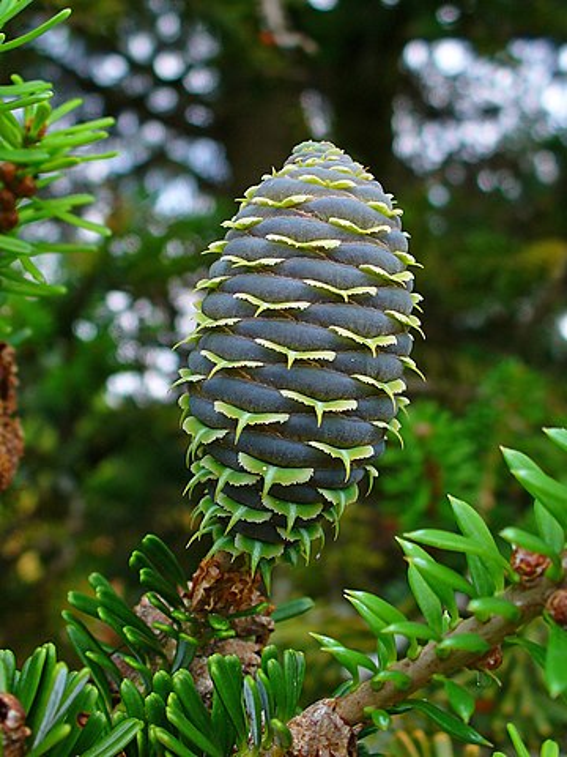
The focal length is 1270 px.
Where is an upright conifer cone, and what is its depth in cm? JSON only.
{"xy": [298, 354], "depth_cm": 17.9}
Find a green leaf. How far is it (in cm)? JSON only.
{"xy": [443, 721], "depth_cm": 17.2}
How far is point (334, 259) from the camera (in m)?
0.185
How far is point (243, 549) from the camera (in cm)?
18.5
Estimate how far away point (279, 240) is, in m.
0.184
